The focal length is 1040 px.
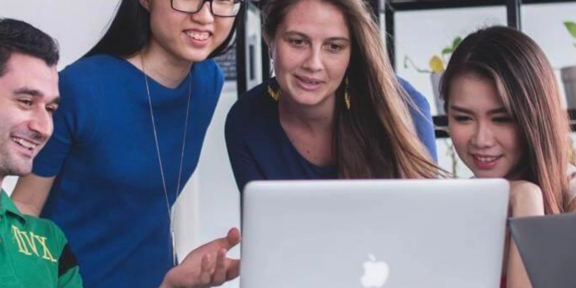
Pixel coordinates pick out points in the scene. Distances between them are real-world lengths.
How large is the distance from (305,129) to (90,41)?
6.21ft

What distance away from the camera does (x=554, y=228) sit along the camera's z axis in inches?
52.6

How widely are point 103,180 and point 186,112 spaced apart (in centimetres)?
26

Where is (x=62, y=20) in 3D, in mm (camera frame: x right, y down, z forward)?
(-870, -477, 3996)

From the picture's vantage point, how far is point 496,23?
3.70 metres

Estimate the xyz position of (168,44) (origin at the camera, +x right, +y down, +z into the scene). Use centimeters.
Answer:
(-25, -21, 217)

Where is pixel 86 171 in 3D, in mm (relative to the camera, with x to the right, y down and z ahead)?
(-417, 57, 2151)

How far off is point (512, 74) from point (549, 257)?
78cm

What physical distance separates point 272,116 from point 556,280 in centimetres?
110

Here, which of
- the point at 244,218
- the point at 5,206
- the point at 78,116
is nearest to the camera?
the point at 244,218

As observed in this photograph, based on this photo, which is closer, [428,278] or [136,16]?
[428,278]

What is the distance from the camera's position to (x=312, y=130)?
2.32 meters

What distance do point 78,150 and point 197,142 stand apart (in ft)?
1.10

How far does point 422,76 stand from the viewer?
3.94 metres

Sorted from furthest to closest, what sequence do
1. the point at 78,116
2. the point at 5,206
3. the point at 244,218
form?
the point at 78,116 > the point at 5,206 > the point at 244,218

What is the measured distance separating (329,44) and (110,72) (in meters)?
0.46

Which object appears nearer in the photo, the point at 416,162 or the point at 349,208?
the point at 349,208

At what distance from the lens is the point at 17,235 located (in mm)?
1704

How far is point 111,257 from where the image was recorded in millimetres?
2208

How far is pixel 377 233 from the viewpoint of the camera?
4.18 feet

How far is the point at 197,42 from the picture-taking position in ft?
7.07

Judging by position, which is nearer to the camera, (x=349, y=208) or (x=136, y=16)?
(x=349, y=208)

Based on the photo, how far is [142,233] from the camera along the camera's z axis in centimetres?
224
